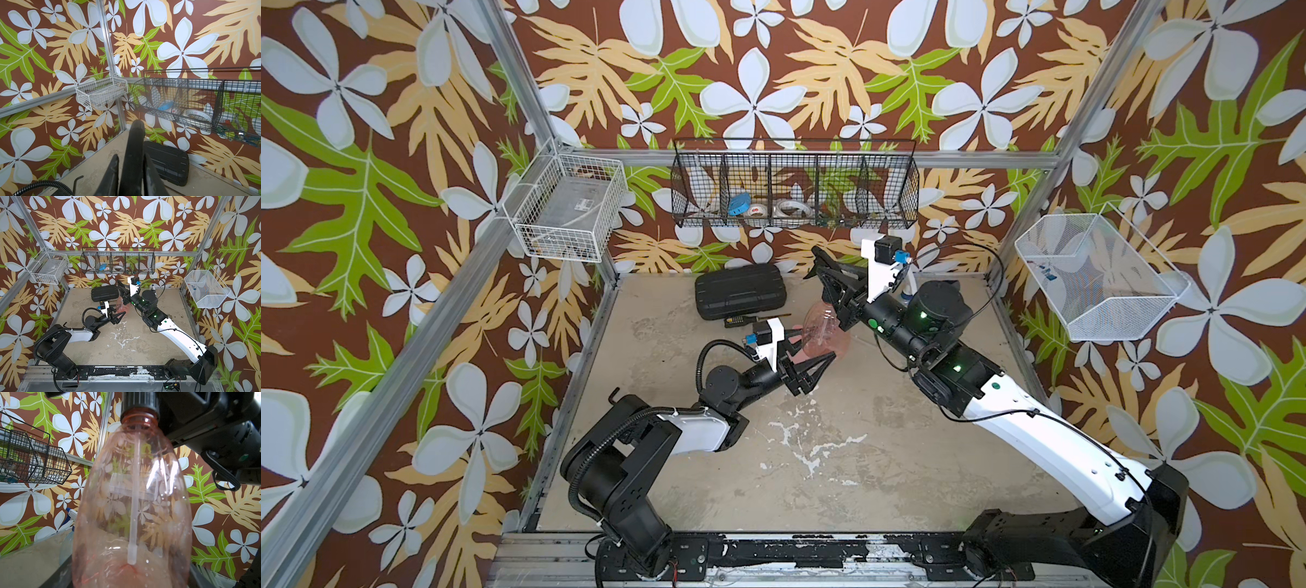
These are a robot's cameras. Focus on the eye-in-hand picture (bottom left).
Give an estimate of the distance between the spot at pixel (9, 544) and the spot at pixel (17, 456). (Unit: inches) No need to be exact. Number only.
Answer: 13
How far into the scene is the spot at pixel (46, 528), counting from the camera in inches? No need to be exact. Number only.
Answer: 21
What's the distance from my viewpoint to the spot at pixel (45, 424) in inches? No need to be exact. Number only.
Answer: 17
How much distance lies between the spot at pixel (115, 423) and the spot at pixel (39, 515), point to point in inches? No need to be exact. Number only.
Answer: 27
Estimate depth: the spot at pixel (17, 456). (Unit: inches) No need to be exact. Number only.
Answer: 15
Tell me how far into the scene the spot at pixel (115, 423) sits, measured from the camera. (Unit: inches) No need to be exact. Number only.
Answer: 29
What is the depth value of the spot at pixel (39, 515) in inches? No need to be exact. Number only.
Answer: 19
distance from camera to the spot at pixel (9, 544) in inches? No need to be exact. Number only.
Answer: 16
